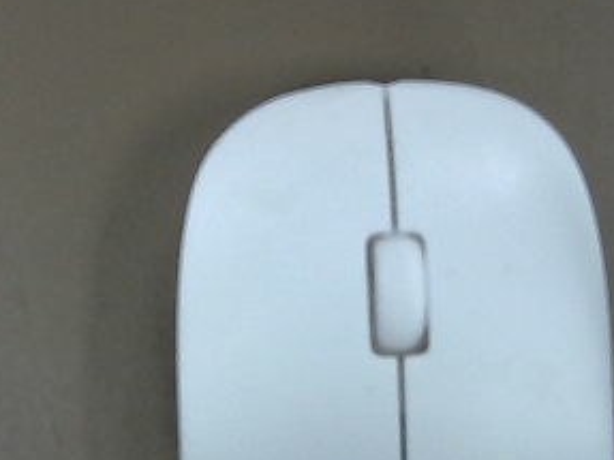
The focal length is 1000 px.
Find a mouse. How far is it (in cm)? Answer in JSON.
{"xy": [396, 354], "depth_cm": 14.0}
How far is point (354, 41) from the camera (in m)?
0.147
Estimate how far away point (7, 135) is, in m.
0.146
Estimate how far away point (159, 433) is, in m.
0.156
